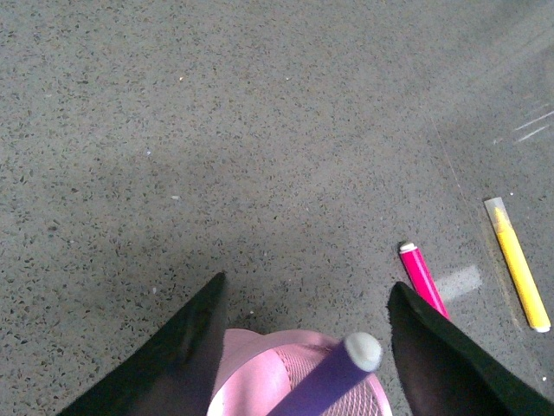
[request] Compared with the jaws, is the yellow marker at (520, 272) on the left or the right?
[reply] Right.
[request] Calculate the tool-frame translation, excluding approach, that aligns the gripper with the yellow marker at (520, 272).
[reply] 216 millimeters right, then 136 millimeters down.
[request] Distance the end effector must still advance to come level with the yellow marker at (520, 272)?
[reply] Around 168 millimeters.
